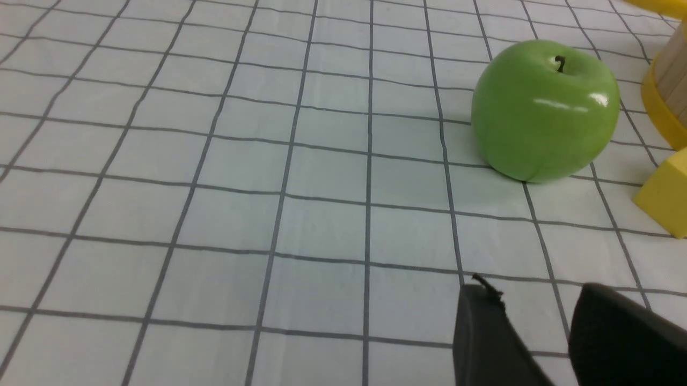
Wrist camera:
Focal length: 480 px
Under 5 inches from the camera, the green apple seen at [545, 110]? No.
Under 7.8 inches from the camera, point [394, 205]? No.
Under 30 inches from the camera, point [530, 126]? Yes.
Under 23 inches from the camera, point [549, 276]? Yes.
Under 4 inches from the camera, point [532, 97]? No.
Under 10 inches from the camera, point [640, 41]? No.
I need to know which is nearer the camera, point [282, 53] or point [541, 318]. Point [541, 318].
distance point [640, 41] and the green apple seen at [545, 110] About 10.4 inches.
